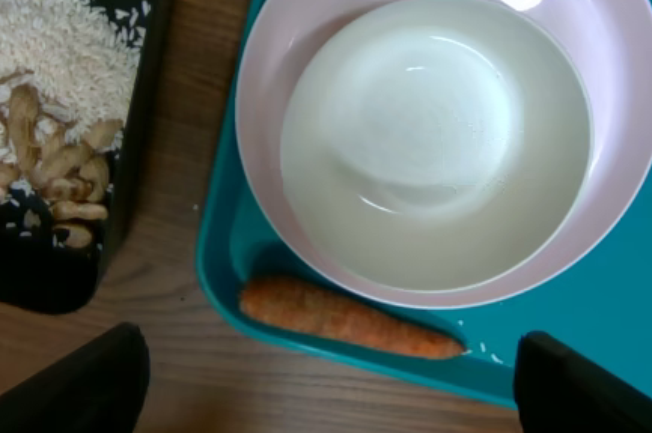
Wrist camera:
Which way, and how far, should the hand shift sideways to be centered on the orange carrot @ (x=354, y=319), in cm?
right by 1.1 centimetres

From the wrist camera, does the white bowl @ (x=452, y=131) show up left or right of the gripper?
right

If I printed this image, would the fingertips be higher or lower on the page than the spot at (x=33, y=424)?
higher

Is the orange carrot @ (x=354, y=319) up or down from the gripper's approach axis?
down

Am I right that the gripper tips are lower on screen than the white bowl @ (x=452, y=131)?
yes

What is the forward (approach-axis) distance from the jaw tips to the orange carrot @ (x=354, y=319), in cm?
~12.0 centimetres

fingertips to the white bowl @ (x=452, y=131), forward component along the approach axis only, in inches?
~6.0 inches

